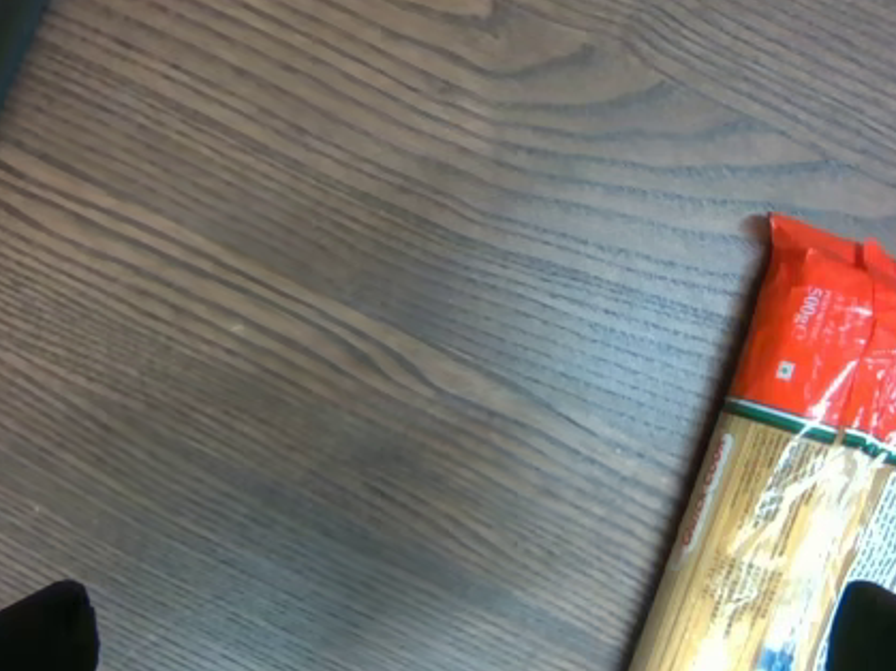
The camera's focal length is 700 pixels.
Quick check: fingertips to the orange pouch located at (856, 419), along the approach axis, how far? Round it.
about 12 centimetres
How far across, left or right, is the orange pouch located at (856, 419) from the jaws? Round it.
13 centimetres to the right
